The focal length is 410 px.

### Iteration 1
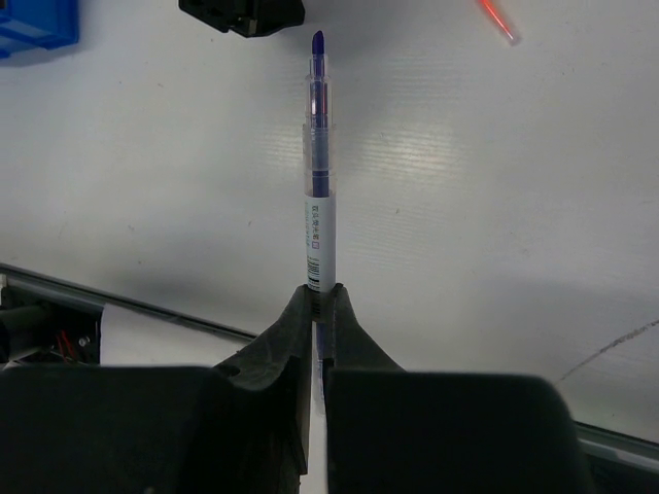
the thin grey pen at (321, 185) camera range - 127 millimetres.
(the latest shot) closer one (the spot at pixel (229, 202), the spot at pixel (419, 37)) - The spot at pixel (419, 37).

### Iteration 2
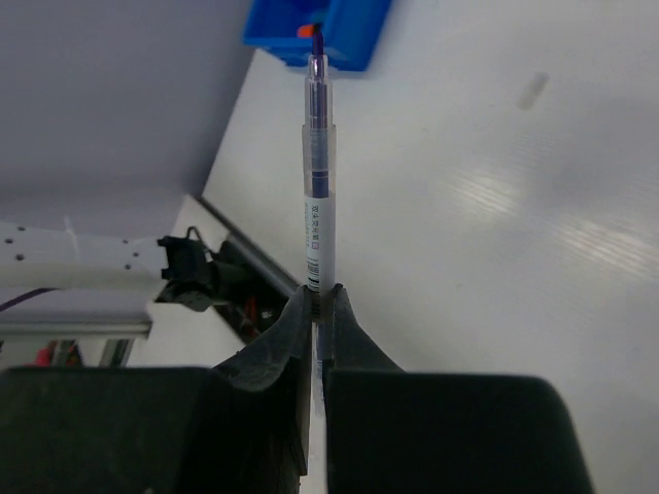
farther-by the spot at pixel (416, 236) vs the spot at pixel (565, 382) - 116 millimetres.
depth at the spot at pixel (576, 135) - 337 millimetres.
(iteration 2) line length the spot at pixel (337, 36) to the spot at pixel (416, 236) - 253 millimetres.
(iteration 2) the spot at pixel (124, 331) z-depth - 821 millimetres.
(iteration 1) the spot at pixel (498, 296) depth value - 308 millimetres.
